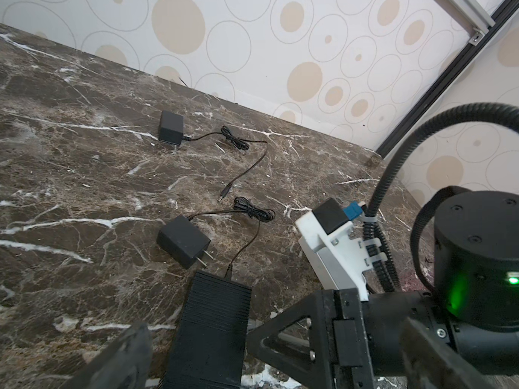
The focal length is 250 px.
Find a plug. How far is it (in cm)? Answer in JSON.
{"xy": [183, 241], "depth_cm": 28.6}
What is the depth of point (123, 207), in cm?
30.6
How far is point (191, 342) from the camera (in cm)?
23.2
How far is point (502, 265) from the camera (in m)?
0.131
